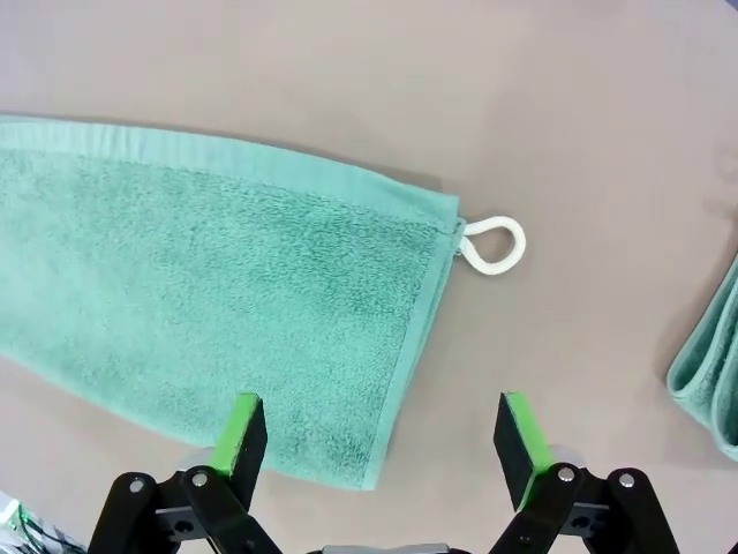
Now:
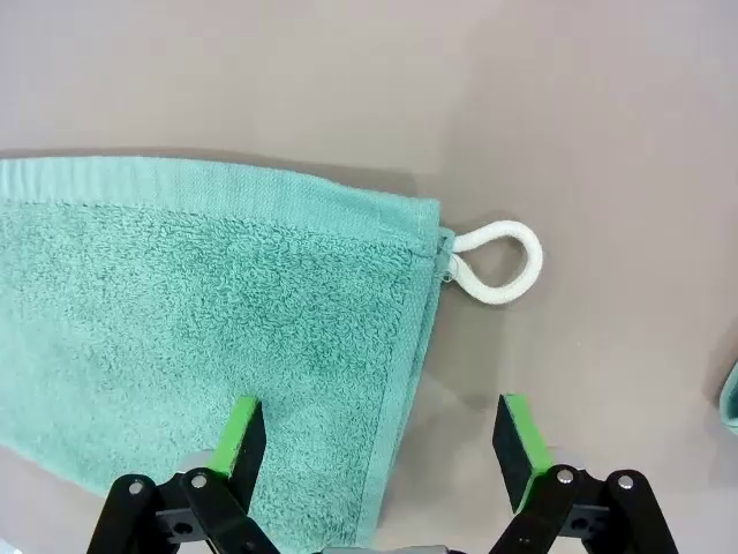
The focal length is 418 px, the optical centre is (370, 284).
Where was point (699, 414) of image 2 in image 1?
[649, 388]
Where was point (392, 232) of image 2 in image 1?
[425, 215]
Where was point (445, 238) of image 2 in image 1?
[460, 223]
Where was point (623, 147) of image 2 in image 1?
[589, 172]
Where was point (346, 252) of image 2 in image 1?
[391, 225]
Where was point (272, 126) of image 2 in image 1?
[349, 134]
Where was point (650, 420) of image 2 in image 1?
[606, 385]
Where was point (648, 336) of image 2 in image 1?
[603, 313]
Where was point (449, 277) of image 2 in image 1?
[459, 252]
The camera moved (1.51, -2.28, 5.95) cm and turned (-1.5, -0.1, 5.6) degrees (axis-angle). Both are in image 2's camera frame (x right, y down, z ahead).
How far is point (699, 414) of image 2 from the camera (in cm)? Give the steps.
Match in image 1: (649, 388)
Lens distortion: too large to triangulate
Depth by eye ≈ 15.2 cm
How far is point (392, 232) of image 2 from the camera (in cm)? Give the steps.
Match in image 1: (425, 215)
Lens distortion: small
With the camera's turn undone = (425, 215) rotated by (1.5, 0.1, -5.6) degrees = (418, 199)
Parallax in y = 199 - 232 = -33 px
Pixels from centre = 199 - 284 = -85 px
Depth = (focal length × move down - pixels from centre × move ahead) / parallax = (418 × (-2.28) - (-85) × 5.95) / (-33) = (-953.04 - (-505.75)) / (-33) = -447.29 / (-33) = 13.6 cm
